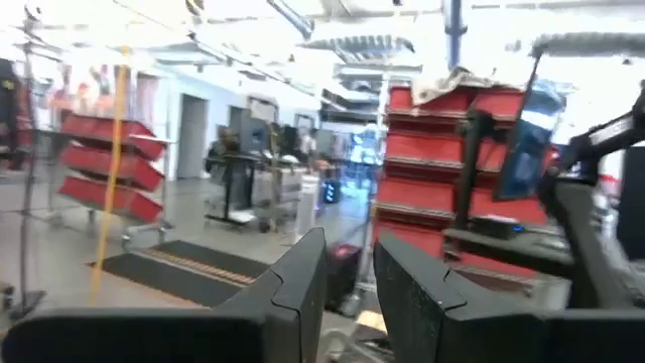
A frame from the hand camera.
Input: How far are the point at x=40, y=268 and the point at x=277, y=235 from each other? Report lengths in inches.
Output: 85.5in
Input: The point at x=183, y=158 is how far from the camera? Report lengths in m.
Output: 4.996m
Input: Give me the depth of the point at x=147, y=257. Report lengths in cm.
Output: 283.4cm
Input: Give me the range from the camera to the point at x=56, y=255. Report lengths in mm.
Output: 2646mm
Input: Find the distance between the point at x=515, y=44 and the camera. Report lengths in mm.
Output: 3524mm
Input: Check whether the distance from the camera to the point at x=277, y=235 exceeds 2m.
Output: yes
